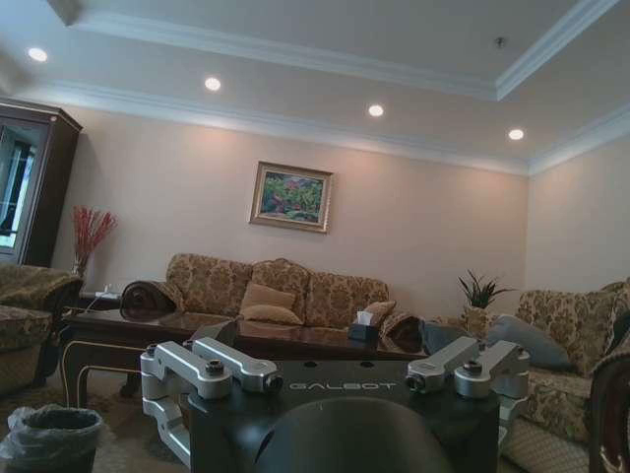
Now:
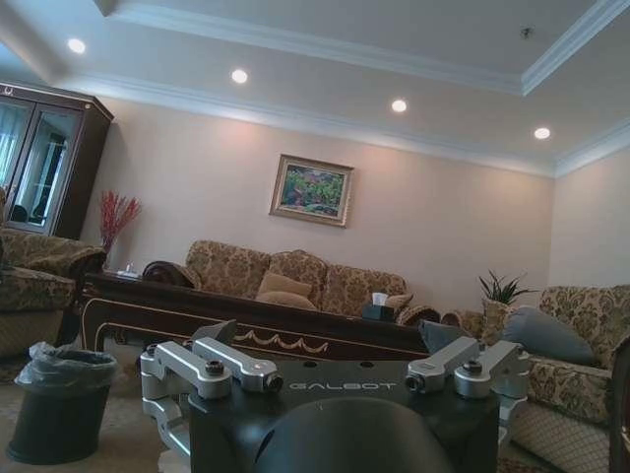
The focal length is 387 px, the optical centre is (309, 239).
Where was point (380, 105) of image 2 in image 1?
[357, 110]
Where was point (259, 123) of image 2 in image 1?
[235, 130]
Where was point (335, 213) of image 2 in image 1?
[315, 219]
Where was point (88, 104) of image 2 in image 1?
[53, 117]
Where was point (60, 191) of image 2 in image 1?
[29, 211]
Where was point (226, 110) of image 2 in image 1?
[201, 118]
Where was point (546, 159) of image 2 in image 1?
[520, 158]
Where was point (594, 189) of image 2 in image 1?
[566, 189]
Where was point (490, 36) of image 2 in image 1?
[464, 45]
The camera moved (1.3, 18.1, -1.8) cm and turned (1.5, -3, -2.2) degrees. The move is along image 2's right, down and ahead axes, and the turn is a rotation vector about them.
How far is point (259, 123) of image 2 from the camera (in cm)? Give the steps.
In image 1: (235, 130)
Lens distortion: small
With the camera's turn undone = (235, 130) rotated by (-1.5, 3, 2.2) degrees = (260, 139)
Shift in y = 139 − 123 = 16 px
Pixels from centre = 139 − 239 = -100 px
Depth = (focal length × move down − pixels from centre × move ahead) / shift = (387 × 18.1 − (-100) × (-1.8)) / 16 = (7004.7 − 180) / 16 = 6824.7 / 16 = 426.5 cm
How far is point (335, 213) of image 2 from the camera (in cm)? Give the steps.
In image 1: (315, 219)
Lens distortion: small
With the camera's turn undone = (315, 219) rotated by (-1.5, 3, 2.2) degrees = (336, 230)
Shift in y = 230 − 213 = 17 px
Pixels from centre = 230 − 239 = -9 px
Depth = (focal length × move down − pixels from centre × move ahead) / shift = (387 × 18.1 − (-9) × (-1.8)) / 17 = (7004.7 − 16.2) / 17 = 6988.5 / 17 = 411.1 cm
